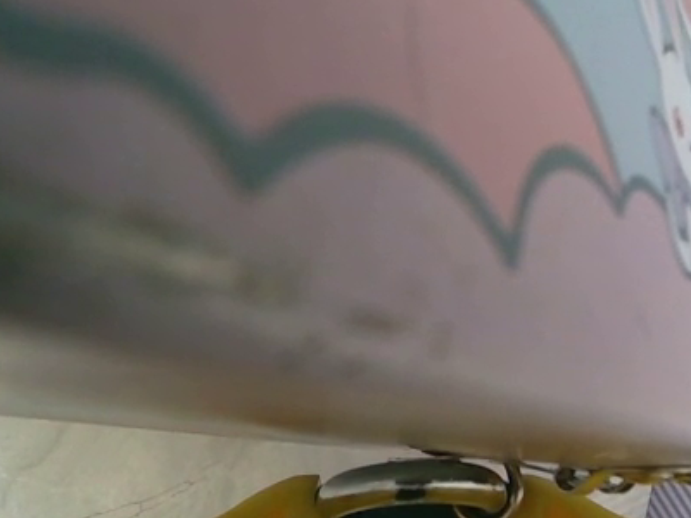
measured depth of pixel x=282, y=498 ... 84 millimetres
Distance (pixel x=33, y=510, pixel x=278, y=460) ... 65 millimetres
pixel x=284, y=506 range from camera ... 82 millimetres
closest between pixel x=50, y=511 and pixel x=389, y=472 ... pixel x=389, y=472
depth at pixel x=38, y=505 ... 135 millimetres
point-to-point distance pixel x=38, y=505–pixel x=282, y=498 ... 74 millimetres
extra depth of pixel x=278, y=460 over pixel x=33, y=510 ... 50 millimetres
